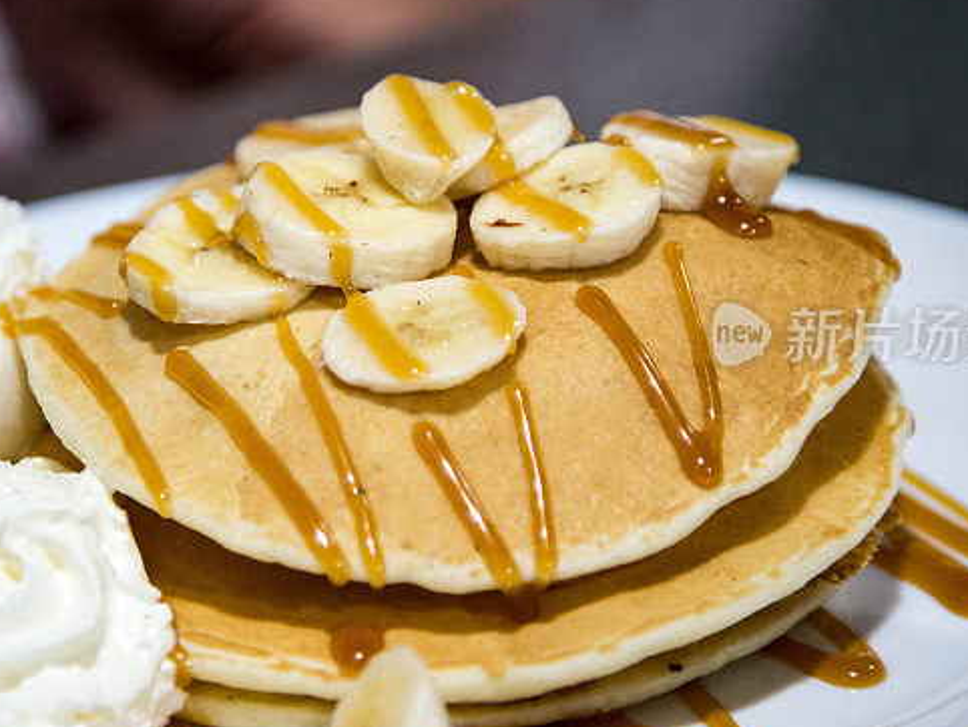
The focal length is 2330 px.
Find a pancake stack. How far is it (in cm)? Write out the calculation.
Position in the image: (491, 472)
Edges: (87, 466), (900, 448)
Size in the image = sqrt((900 - 87)^2 + (466 - 448)^2) = 813 px
Actual size ≈ 13.1 cm
Distance = focal length * actual size / size in the image = 2330 * 13.1 / 813 = 37.5 cm
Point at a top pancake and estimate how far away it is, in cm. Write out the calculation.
Position in the image: (472, 416)
Edges: (69, 446), (864, 362)
Size in the image = sqrt((864 - 69)^2 + (446 - 362)^2) = 799 px
Actual size ≈ 13.0 cm
Distance = focal length * actual size / size in the image = 2330 * 13.0 / 799 = 37.9 cm
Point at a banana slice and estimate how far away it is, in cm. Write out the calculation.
Position in the image: (340, 223)
Edges: (242, 201), (452, 246)
Size in the image = sqrt((452 - 242)^2 + (246 - 201)^2) = 215 px
Actual size ≈ 3.6 cm
Distance = focal length * actual size / size in the image = 2330 * 3.6 / 215 = 39.0 cm
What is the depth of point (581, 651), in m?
0.36
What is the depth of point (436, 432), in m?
0.37
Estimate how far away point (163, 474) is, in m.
0.37
